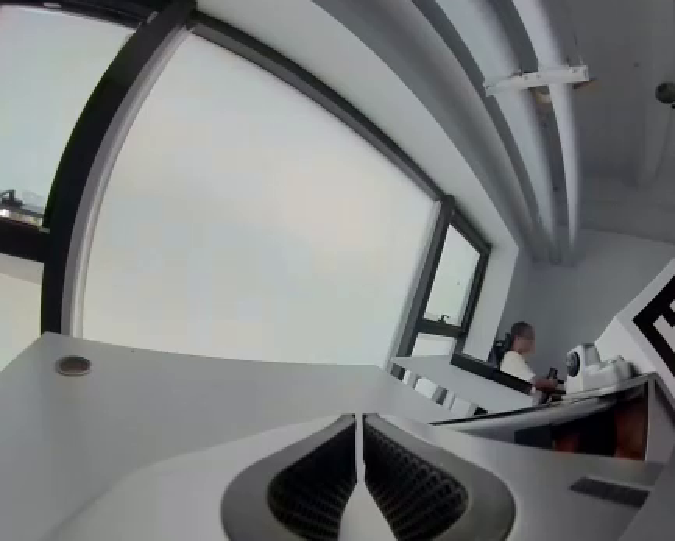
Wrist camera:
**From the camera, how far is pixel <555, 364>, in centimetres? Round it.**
175 cm

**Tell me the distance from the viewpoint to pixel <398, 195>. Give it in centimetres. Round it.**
124 cm

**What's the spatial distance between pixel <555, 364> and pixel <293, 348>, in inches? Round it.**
105 in

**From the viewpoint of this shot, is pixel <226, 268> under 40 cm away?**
no

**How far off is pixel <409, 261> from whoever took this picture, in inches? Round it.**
54 in

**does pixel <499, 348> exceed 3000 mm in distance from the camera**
no

